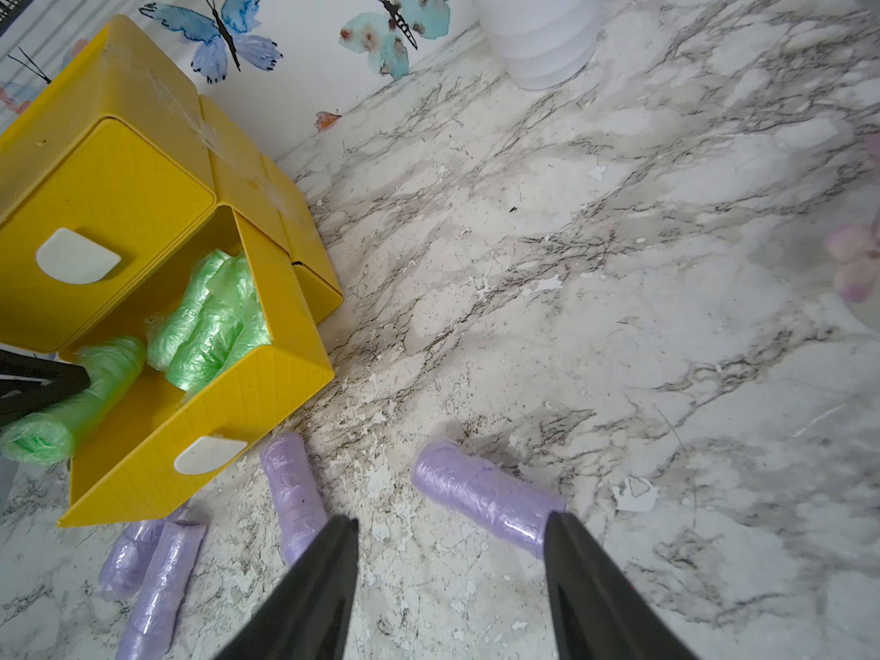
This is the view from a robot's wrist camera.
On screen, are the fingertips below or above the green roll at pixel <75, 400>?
below
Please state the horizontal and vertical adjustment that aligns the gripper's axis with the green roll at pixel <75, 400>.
left by 24.8 cm and down by 6.4 cm
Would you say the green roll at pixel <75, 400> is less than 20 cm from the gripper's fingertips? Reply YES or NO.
NO
